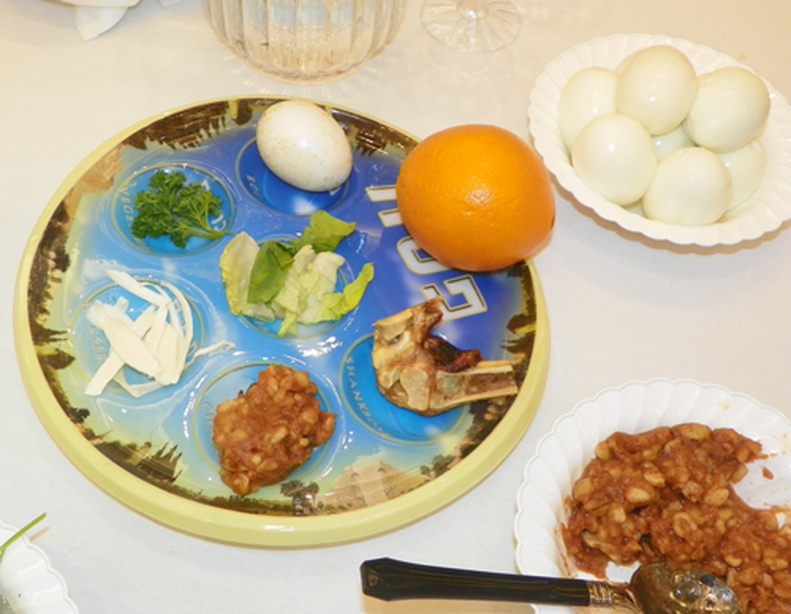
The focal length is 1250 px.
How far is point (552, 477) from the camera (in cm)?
59.8
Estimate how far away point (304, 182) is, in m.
0.712
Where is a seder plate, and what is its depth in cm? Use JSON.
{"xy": [333, 355], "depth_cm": 66.3}
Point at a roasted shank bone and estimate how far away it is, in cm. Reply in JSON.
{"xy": [432, 364], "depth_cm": 64.6}
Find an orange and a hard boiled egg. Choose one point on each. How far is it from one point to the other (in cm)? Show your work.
Orange: pixel (475, 198), depth ≈ 65.8 cm
Hard boiled egg: pixel (304, 146), depth ≈ 69.9 cm
Gap in the image plane ≈ 9.9 cm
Depth gap = 69.9 - 65.8 = 4.1 cm
Distance = √(gap in the image plane² + depth gap²) = √(9.9² + 4.1²) = 10.7 cm
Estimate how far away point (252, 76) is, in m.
0.801
